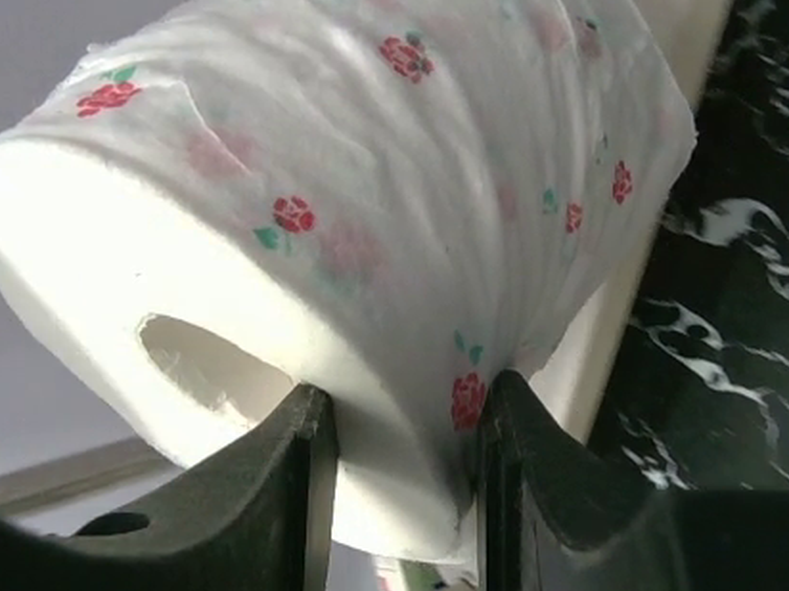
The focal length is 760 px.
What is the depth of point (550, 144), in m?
0.134
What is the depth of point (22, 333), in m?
0.417
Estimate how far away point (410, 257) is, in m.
0.114
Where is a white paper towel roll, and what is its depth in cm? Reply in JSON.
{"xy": [359, 176], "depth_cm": 11.2}
